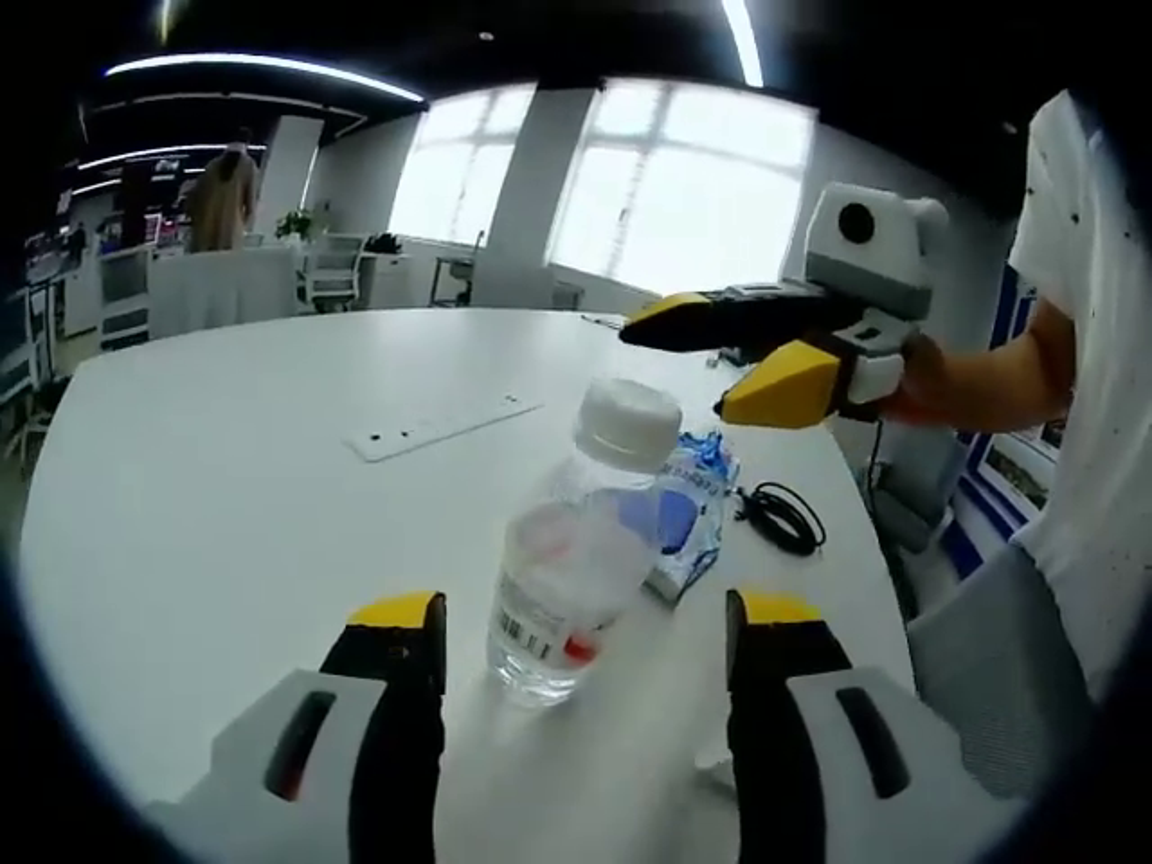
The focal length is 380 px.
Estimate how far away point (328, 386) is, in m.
0.42
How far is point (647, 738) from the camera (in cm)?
16.0
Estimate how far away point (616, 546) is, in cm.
12.1
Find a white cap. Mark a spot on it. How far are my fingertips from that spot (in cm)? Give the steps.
Where the fingertips would meet: pixel (579, 574), depth ≈ 12.4 cm
White cap: pixel (630, 422), depth ≈ 10.8 cm
Ahead = object depth − fingertip depth = 10.8 − 12.4 = -1.6 cm
Right of the fingertips ≈ 1.5 cm
Down from the fingertips ≈ -5.2 cm
Distance = √(ahead² + right² + down²) = √((-1.6)² + 1.5² + (-5.2)²) = 5.6 cm
